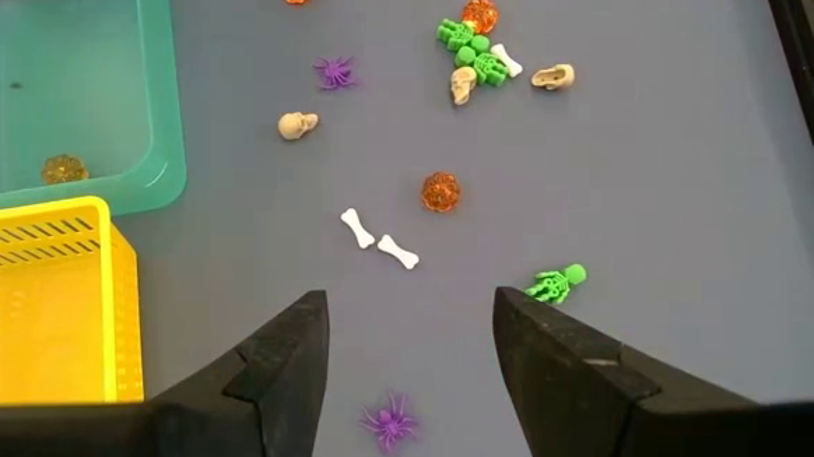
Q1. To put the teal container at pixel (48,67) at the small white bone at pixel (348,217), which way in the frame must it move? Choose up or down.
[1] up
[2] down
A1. 2

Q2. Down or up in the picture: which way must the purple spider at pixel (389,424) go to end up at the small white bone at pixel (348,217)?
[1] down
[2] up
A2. 2

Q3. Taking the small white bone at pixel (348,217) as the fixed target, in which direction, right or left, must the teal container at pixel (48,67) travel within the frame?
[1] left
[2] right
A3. 2

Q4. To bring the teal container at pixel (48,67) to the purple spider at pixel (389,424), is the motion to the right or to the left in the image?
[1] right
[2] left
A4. 1

